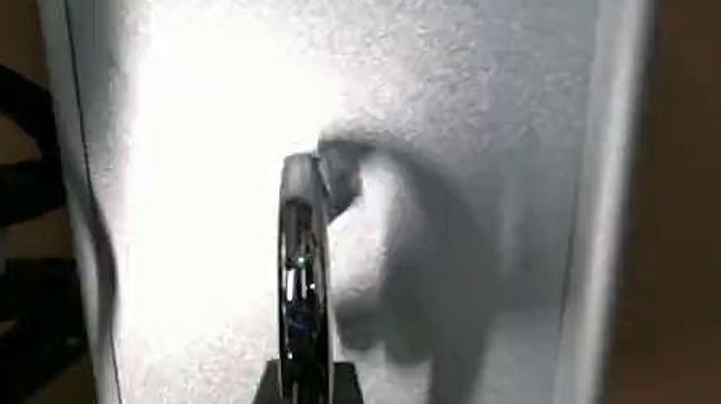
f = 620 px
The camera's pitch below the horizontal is 66°.
